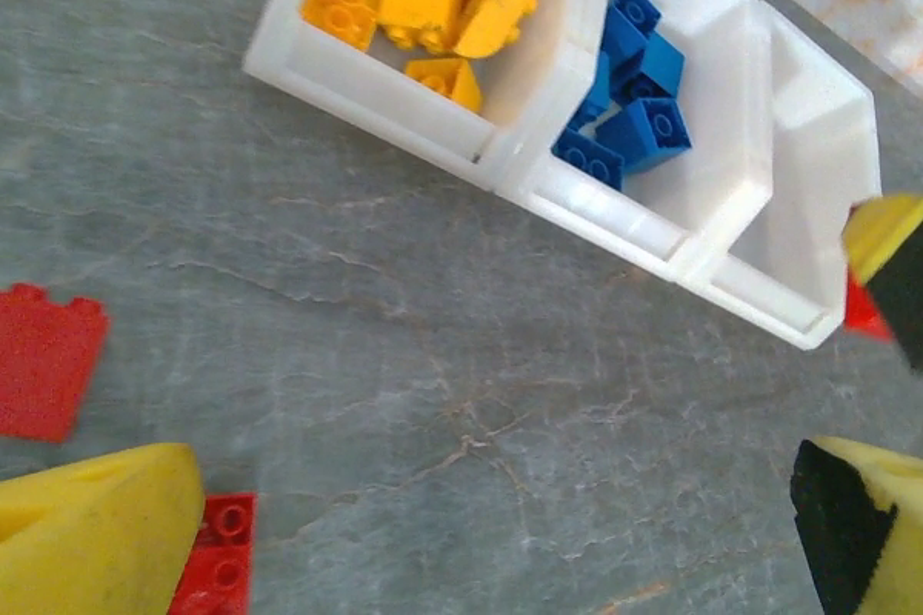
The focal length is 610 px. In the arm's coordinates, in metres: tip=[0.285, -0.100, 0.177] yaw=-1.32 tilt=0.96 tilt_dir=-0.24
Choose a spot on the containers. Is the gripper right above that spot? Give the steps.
Containers: at (393, 108)
Spot straight below the gripper: (253, 472)
Gap right in the image ≈ 0.032 m
Gap up in the image ≈ 0.146 m
Image right, in the arm's axes = (cos(yaw), sin(yaw)) = (cos(-1.32), sin(-1.32)) = (0.248, -0.969)
Image up, in the arm's axes = (-sin(yaw), cos(yaw)) = (0.969, 0.248)
Move = gap right × image right + gap up × image up = 0.032 × (0.248, -0.969) + 0.146 × (0.969, 0.248) = (0.149, 0.005) m
Target = tip + move = (0.285, -0.100) + (0.149, 0.005) = (0.434, -0.095) m
Distance to move = √(0.149² + 0.005²) = 0.149 m
Lined up (within 0.02 m)? 0.149 ≥ 0.02, so no
